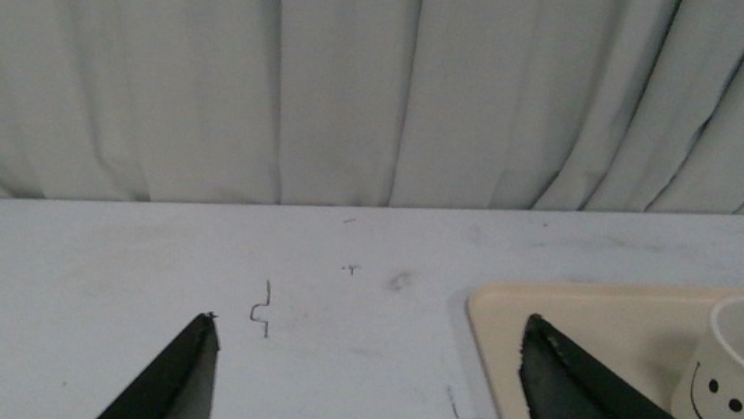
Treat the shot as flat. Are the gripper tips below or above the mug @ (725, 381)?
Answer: The gripper tips appear above the mug @ (725, 381) in the shot.
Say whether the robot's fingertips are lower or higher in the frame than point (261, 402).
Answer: In the frame, the robot's fingertips appear higher than point (261, 402).
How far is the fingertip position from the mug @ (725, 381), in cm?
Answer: It's 33.8 centimetres.
